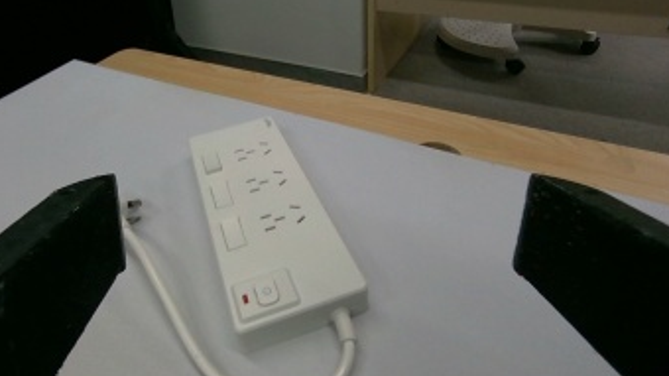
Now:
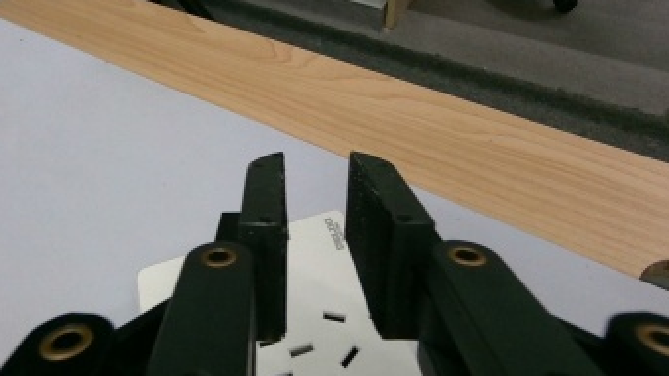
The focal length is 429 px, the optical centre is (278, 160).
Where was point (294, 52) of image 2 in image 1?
[265, 76]
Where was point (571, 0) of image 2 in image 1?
[519, 64]
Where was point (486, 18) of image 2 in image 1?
[451, 81]
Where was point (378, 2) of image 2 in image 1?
[360, 72]
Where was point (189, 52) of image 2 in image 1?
[209, 80]
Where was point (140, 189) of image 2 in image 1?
[186, 127]
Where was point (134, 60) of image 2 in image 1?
[179, 85]
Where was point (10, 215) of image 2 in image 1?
[127, 139]
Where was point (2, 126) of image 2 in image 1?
[117, 110]
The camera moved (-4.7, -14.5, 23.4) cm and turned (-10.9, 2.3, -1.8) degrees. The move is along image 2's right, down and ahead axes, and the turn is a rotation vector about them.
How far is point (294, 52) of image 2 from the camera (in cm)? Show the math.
Match in image 1: (265, 76)
Lens distortion: small
Corrected for the turn = (265, 76) rotated by (10.9, -2.3, 1.8) degrees = (251, -14)
Shift in y = -14 - 52 = -66 px
Pixels from centre = -14 - 160 = -174 px
Depth = (focal length * move down - pixels from centre * move ahead) / shift = (429 * (-14.5) - (-174) * 23.4) / (-66) = (-6220.5 - (-4071.6)) / (-66) = -2148.9 / (-66) = 32.6 cm
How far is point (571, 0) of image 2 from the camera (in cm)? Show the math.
Match in image 1: (519, 64)
Lens distortion: small
Corrected for the turn = (519, 64) rotated by (10.9, -2.3, 1.8) degrees = (515, -15)
Shift in x = 515 - 571 = -56 px
Pixels from centre = 515 - 278 = 237 px
Depth = (focal length * move right - pixels from centre * move ahead) / shift = (429 * (-4.7) - 237 * 23.4) / (-56) = (-2016.3 - 5545.8) / (-56) = -7562.1 / (-56) = 135.0 cm
